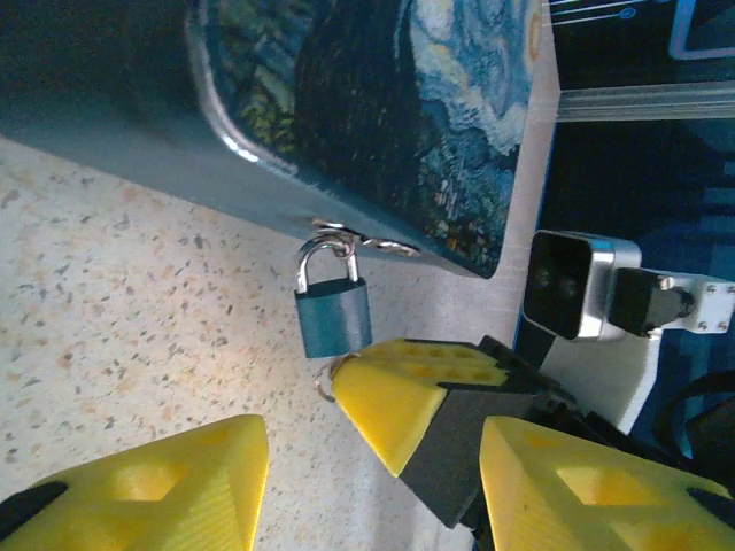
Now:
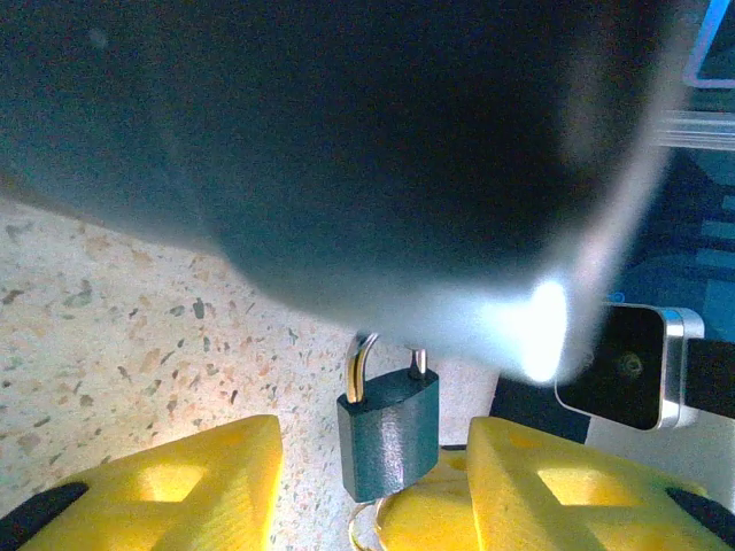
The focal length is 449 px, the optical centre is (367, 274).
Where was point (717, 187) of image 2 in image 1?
[716, 155]
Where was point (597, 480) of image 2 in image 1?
on the gripper
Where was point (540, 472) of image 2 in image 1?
on the gripper
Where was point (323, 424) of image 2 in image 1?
hidden
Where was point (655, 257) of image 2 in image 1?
[658, 227]
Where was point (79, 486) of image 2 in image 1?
on the gripper
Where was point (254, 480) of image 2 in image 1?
on the gripper
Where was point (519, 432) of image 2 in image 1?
on the gripper
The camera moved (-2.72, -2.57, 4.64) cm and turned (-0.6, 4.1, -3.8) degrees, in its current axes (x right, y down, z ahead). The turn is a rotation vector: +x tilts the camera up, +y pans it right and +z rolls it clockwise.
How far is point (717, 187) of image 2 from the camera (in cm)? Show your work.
Same point in image 1: (716, 155)
Lens distortion: small
Corrected for the turn = (716, 155) rotated by (0.6, -4.1, 3.8) degrees = (675, 177)
Disparity in x = 675 - 717 = -42 px
Pixels from centre = 675 - 367 = 308 px
Depth = (focal length * move right - pixels from centre * move ahead) / disparity = (449 * (-2.72) - 308 * 4.64) / (-42) = (-1221.28 - 1429.12) / (-42) = -2650.4 / (-42) = 63.1 cm
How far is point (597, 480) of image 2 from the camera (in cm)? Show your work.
Same point in image 1: it moves with the camera, so can't triangulate
Estimated depth: about 6.8 cm
